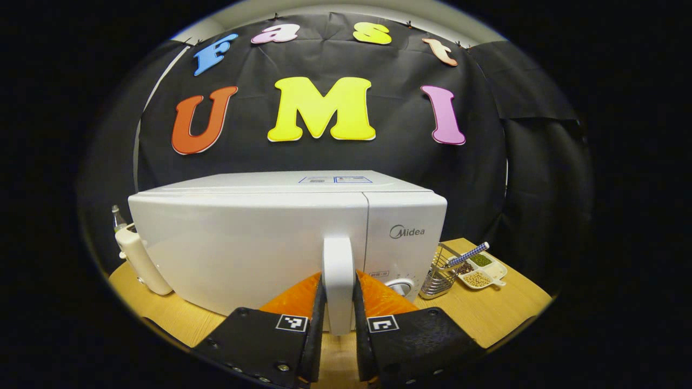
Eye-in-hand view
Tell me the distance between the point at x=340, y=88 and the point at x=257, y=207. Give it in cm. A rough figure will do. Answer: about 57 centimeters
Tell me the distance between the point at x=332, y=308 and the point at x=478, y=172. Give it in cm. A rough figure will do. Answer: about 78 centimeters
Tell me the distance between the point at x=335, y=128 and the point at x=350, y=193. Give it in cm. A rough figure will do. Answer: about 45 centimeters
The point at x=350, y=193: less than 20 centimeters from camera? Yes or no? Answer: yes
Quick one: depth of the point at x=385, y=121? Give it in cm. A rough figure will do. Answer: about 52 centimeters
